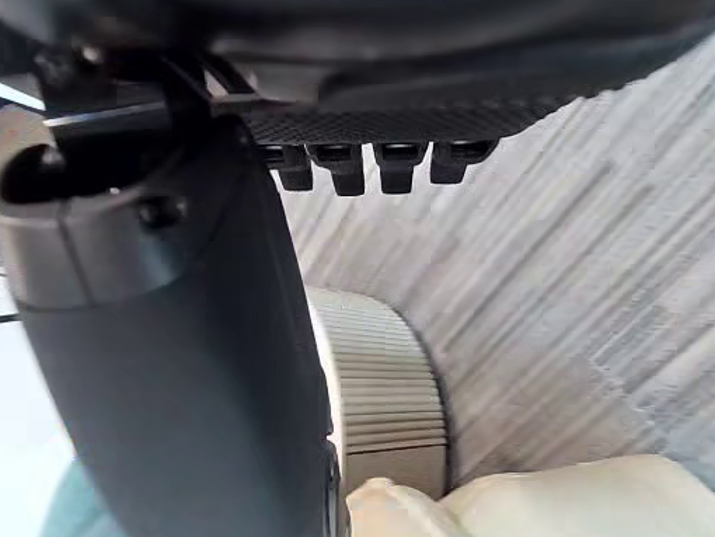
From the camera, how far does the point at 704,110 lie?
545mm

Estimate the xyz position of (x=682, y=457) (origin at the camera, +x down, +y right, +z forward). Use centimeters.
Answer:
(22.7, 39.0, 52.1)

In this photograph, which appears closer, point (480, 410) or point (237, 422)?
point (237, 422)

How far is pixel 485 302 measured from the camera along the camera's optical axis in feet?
2.500

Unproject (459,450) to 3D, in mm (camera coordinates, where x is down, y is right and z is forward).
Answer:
(320, 179, 763)

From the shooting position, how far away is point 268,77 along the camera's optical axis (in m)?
0.059

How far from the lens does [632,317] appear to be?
1.908 ft

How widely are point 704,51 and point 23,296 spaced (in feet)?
2.522

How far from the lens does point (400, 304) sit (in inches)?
36.61

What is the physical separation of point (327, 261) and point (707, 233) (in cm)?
83.8

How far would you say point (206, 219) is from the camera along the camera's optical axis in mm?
52

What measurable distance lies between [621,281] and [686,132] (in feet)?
0.701

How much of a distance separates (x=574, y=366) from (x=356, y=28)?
2.243 feet

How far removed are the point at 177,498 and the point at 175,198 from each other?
0.047 metres

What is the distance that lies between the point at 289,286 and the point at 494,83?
0.045 meters

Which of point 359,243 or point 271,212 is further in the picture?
point 359,243

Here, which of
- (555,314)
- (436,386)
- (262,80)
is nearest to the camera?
(262,80)

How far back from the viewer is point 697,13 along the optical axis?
5.0 cm

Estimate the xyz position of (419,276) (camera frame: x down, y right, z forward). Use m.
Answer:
(0.018, 0.133, 0.899)

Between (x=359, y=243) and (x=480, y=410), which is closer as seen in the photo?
(x=480, y=410)

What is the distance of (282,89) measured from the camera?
0.062 meters

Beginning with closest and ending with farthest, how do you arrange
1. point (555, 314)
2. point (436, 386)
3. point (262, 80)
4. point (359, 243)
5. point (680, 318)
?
point (262, 80) → point (680, 318) → point (555, 314) → point (436, 386) → point (359, 243)

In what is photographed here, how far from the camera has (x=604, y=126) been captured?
25.19 inches
